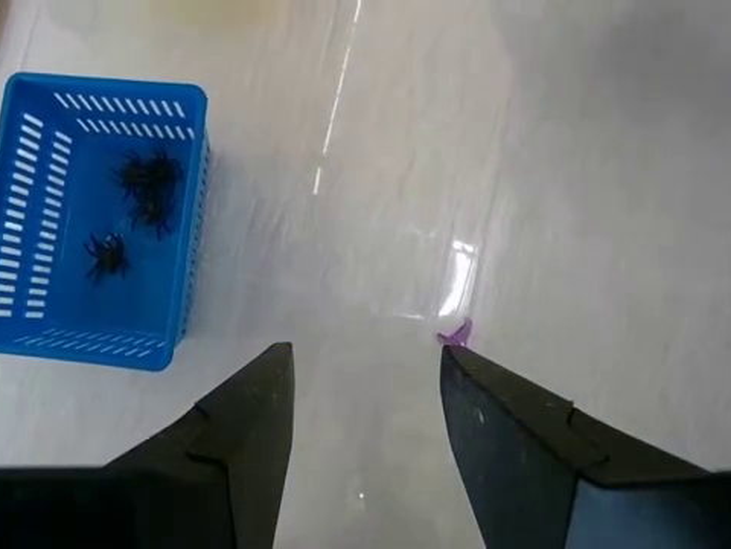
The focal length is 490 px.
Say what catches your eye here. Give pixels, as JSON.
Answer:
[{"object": "purple trinket", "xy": [459, 334]}]

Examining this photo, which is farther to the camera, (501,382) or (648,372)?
(648,372)

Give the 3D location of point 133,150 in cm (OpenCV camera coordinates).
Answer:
(-14.9, -8.0, 30.5)

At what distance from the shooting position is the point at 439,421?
0.300m

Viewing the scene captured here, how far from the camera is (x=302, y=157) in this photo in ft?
1.033

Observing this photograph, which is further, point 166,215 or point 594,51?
point 594,51

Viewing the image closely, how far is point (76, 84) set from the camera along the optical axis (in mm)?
258

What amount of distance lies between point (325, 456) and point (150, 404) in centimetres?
11.3

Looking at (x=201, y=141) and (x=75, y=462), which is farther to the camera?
(x=75, y=462)

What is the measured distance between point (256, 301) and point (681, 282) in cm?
26.0

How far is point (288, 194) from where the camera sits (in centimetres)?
31.2

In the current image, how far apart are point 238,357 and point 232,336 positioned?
0.014 metres

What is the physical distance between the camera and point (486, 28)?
12.91 inches

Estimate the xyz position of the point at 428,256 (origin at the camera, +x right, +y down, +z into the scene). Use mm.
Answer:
(38, -11, 311)

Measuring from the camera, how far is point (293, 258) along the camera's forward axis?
30.8 cm

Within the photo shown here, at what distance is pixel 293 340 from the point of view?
0.302 meters

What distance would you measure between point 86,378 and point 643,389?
0.341 m

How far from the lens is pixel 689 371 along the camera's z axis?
309 millimetres
